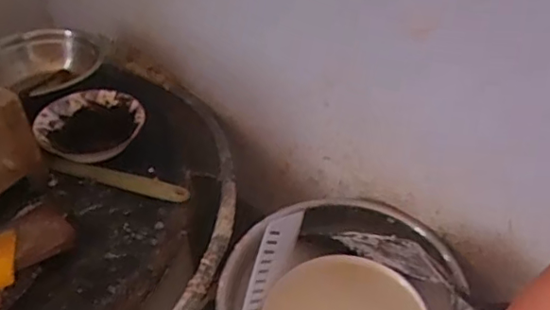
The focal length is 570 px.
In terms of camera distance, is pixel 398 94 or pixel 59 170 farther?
pixel 59 170

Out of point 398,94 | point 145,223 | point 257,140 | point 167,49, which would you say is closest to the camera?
point 398,94

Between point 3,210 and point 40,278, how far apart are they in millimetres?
133

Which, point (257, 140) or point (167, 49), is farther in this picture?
point (167, 49)

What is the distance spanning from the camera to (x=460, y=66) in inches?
21.71

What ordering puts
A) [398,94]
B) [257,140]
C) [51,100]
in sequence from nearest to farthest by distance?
[398,94], [51,100], [257,140]

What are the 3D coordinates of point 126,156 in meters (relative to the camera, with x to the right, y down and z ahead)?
(-0.246, 0.002, 0.947)

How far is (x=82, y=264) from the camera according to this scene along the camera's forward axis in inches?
26.11

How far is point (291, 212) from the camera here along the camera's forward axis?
2.482 feet

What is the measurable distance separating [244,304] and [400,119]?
11.34 inches

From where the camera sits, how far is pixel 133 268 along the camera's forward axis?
26.41 inches

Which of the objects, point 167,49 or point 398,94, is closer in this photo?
point 398,94

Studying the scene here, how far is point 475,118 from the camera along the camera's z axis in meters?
0.592

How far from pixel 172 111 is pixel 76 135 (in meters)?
0.166

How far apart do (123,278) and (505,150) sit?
0.443 metres

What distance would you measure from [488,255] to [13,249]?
54.8 cm

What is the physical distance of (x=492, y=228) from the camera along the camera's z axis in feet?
2.195

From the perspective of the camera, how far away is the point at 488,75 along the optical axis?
532 millimetres

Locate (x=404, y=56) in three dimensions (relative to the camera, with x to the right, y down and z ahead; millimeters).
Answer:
(136, -103, 598)

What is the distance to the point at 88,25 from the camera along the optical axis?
1.216m

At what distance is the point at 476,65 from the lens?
536mm

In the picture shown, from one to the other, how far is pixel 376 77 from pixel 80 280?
1.343 ft

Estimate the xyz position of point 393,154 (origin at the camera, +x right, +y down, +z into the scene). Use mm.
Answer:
(151, -1, 728)
